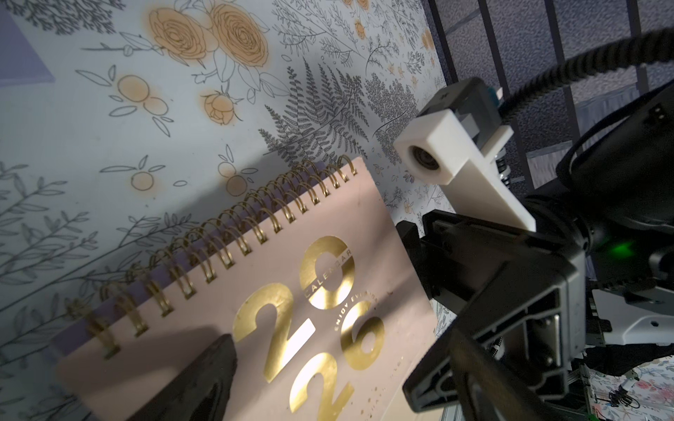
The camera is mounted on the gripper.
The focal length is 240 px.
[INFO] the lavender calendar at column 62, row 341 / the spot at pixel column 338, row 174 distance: 0.118 metres.
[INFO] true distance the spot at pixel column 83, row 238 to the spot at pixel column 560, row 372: 0.210 metres.
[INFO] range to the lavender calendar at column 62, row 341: 0.074 metres.
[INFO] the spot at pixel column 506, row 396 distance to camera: 0.061 metres.
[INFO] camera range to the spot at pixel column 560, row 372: 0.108 metres.
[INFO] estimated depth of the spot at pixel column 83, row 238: 0.093 metres.
